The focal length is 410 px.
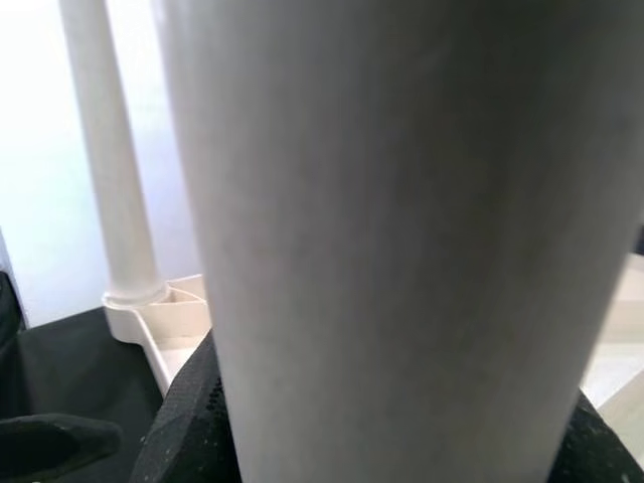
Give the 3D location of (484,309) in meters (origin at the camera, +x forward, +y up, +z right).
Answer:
(0.049, -0.009, 0.020)

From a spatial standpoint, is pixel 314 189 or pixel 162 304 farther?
pixel 162 304

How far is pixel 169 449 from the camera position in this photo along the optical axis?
60 millimetres

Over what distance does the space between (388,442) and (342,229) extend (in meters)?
0.03

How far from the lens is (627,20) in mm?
40

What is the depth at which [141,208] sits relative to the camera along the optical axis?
37.3cm

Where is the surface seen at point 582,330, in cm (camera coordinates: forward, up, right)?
(5.7, -1.3, 3.6)

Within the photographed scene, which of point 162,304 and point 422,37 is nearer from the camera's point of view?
point 422,37

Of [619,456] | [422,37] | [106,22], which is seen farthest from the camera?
[106,22]

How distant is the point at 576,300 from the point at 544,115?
2.6 centimetres

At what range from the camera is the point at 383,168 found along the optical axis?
0.04m

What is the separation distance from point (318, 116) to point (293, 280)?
0.066 ft

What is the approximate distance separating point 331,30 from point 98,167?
0.34 meters

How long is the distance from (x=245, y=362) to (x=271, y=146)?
1.28 inches

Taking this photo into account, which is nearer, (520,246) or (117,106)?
(520,246)

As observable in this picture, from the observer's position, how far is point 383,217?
0.05 metres

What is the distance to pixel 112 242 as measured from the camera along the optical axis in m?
0.35

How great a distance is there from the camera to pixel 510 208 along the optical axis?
0.04 metres

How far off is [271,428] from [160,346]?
327 mm

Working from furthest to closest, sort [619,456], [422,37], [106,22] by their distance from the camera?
[106,22] → [619,456] → [422,37]

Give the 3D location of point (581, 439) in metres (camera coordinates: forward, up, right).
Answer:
(0.065, -0.033, 0.041)

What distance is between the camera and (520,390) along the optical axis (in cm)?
5.6

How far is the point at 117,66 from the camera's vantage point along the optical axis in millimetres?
349
